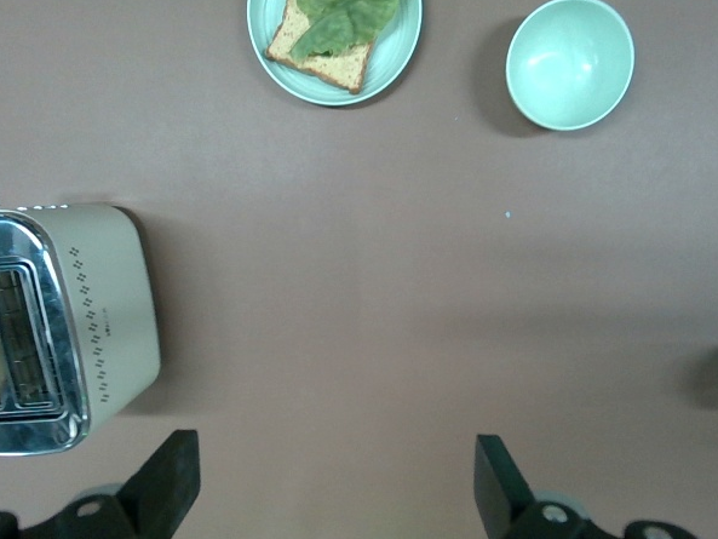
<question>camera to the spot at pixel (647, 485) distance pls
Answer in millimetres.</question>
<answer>635</answer>
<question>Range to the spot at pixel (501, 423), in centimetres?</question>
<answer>63.2</answer>
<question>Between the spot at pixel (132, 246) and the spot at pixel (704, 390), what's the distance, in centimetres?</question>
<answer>76.5</answer>
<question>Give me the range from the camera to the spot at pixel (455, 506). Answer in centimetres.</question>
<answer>65.7</answer>
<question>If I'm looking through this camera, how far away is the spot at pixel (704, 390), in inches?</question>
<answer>24.0</answer>
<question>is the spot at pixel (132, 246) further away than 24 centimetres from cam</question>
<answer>Yes</answer>
